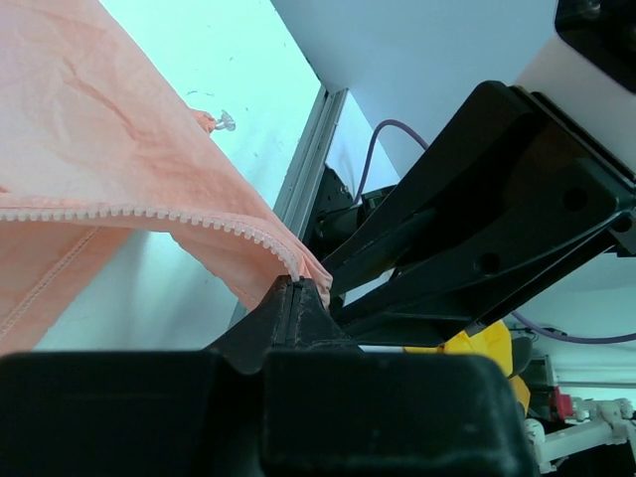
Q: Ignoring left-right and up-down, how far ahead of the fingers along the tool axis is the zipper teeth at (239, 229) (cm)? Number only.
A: 0.9
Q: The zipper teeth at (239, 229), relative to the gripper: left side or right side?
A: left
